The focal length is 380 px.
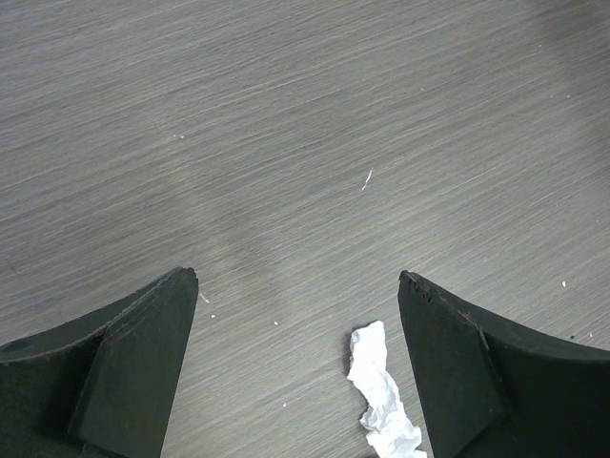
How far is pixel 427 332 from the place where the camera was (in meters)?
0.114

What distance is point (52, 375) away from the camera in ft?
0.207

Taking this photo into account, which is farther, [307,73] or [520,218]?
[520,218]

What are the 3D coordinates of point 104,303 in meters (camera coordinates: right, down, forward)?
(-0.169, 0.061, 0.312)

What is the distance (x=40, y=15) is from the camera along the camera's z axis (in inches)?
12.52

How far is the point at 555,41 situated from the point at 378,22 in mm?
206

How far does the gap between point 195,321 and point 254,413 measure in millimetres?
97

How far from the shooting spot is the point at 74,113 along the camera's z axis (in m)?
0.318

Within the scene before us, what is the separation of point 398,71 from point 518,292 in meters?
0.256

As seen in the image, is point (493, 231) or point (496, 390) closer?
point (496, 390)

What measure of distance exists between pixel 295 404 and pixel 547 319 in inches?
10.73

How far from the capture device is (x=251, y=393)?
1.075 feet

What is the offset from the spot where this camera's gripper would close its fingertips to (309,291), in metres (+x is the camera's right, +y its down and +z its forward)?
(0.006, 0.037, 0.194)

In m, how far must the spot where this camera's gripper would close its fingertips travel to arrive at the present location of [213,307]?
0.200

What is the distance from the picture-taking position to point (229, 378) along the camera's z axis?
1.067 feet

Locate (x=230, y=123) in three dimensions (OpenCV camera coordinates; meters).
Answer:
(-0.069, -0.098, 0.341)

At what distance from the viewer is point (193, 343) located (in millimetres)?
322

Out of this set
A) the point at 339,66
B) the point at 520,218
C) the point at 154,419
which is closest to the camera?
the point at 154,419

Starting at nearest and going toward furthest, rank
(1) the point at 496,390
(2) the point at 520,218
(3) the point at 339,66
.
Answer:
(1) the point at 496,390
(3) the point at 339,66
(2) the point at 520,218

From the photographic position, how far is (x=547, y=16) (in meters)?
0.412

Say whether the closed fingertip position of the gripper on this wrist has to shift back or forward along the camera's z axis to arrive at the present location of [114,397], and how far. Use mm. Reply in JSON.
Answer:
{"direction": "back", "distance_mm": 65}

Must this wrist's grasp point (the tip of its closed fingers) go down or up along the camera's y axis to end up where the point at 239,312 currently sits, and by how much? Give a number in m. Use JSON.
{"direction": "down", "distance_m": 0.054}

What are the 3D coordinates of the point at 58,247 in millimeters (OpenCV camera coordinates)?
(-206, 14, 308)

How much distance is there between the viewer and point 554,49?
0.410 m

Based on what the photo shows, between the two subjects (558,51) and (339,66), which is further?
(558,51)

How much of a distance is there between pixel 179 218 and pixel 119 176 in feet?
0.205

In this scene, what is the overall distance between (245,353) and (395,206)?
0.195 m
